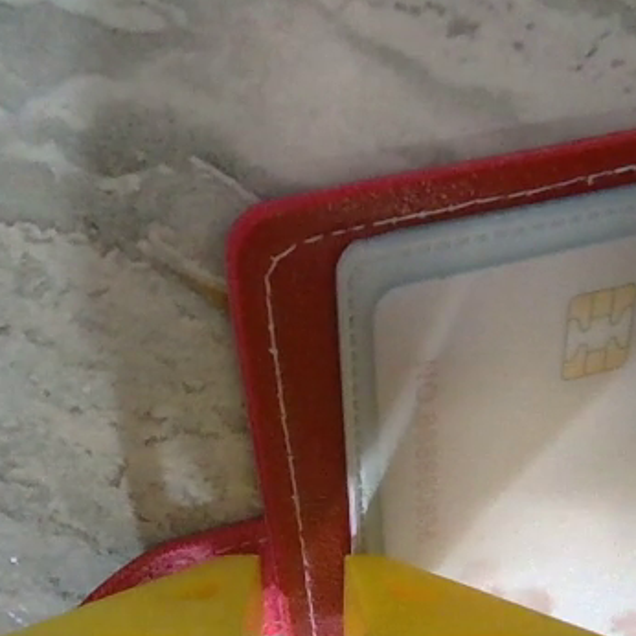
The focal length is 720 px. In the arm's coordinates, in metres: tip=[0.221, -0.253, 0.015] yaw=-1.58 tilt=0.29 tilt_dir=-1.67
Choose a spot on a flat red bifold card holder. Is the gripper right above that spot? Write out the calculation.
Flat red bifold card holder: at (293, 432)
Spot straight below the gripper: (302, 594)
Offset right in the picture ≈ -0.001 m
Offset up in the picture ≈ 0.027 m
Picture right, in the arm's axes = (cos(yaw), sin(yaw)) = (cos(-1.58), sin(-1.58)) = (-0.009, -1.000)
Picture up, in the arm's axes = (-sin(yaw), cos(yaw)) = (1.000, -0.009)
Move = offset right × picture right + offset up × picture up = -0.001 × (-0.009, -1.000) + 0.027 × (1.000, -0.009) = (0.027, 0.001) m
Goal = tip + move = (0.221, -0.253) + (0.027, 0.001) = (0.248, -0.252) m
Length of the move = √(0.027² + 0.001²) = 0.027 m
Lined up (within 0.02 m)? 0.027 ≥ 0.02, so no
